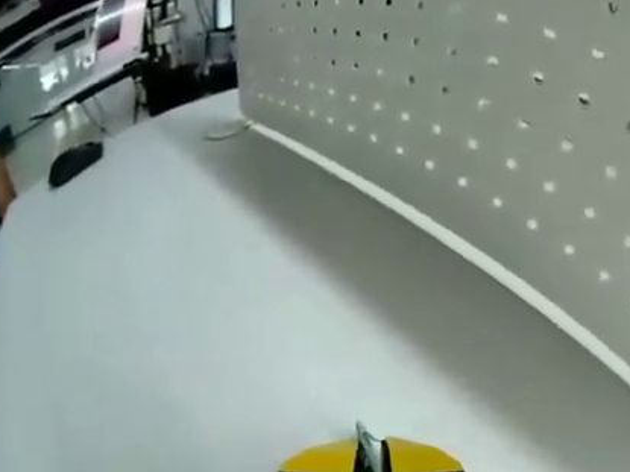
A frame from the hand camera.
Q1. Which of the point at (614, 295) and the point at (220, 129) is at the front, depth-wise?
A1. the point at (614, 295)

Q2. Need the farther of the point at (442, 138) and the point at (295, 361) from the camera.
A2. the point at (442, 138)

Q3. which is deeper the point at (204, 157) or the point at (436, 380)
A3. the point at (204, 157)

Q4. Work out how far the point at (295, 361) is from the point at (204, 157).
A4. about 26.9 cm

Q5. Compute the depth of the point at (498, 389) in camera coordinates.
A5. about 12.6 cm

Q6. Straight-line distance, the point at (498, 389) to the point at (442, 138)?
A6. about 14.7 cm

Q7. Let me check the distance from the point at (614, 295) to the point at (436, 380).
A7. about 11.1 cm

